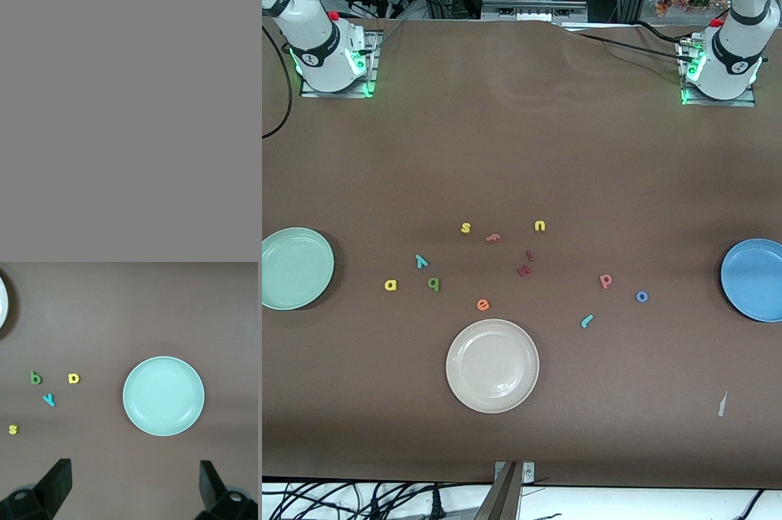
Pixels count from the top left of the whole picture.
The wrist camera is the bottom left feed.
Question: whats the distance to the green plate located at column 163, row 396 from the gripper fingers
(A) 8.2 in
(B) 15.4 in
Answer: B

